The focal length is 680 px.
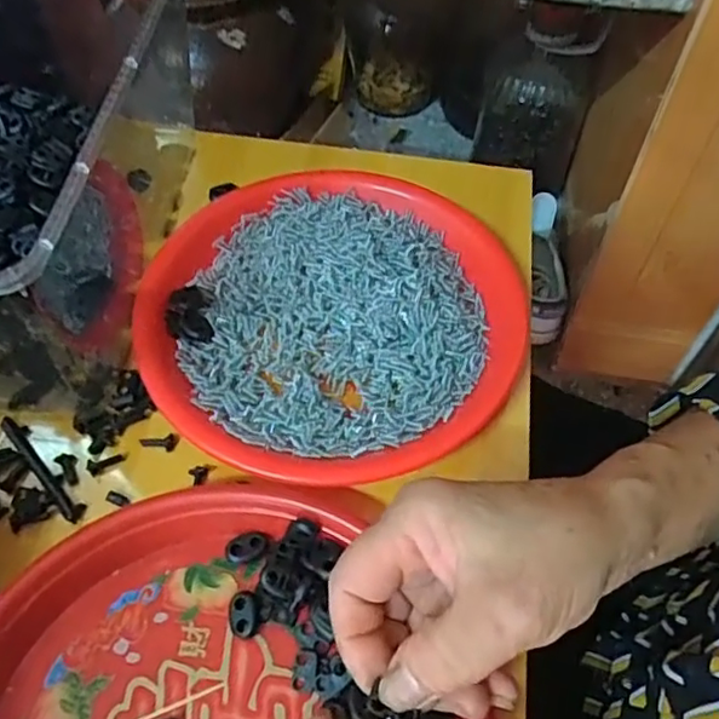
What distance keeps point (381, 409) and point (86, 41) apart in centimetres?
95.0

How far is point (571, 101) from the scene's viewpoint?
97.2cm

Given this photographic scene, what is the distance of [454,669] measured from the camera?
0.209 m

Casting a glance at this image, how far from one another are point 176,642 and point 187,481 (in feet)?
0.272

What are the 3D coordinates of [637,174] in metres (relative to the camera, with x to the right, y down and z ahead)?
(0.304, -0.202, 0.730)

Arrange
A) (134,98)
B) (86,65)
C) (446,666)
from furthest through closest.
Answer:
(86,65) > (134,98) > (446,666)

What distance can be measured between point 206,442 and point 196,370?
5.3 cm

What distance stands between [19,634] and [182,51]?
0.814 metres

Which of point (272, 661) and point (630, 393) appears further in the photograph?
point (630, 393)

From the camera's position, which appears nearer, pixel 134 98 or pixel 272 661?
pixel 272 661

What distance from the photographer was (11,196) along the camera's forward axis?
41.8 cm

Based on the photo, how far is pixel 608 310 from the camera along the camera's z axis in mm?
889

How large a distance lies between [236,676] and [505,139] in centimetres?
95.9

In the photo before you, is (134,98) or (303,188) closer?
(303,188)

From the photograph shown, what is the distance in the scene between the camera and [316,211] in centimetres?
44.9

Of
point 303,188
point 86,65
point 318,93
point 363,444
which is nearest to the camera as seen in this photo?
point 363,444

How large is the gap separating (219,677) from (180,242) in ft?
0.856

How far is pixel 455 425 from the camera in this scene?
0.374 m

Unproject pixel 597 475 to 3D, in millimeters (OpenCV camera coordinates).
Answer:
(91, 44, 255)

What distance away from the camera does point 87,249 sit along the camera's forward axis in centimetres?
42.4

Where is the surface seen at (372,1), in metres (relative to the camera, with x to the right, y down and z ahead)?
(0.020, -0.553, 1.054)

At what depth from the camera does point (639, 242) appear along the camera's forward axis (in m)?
0.790

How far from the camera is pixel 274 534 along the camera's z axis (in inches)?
13.75
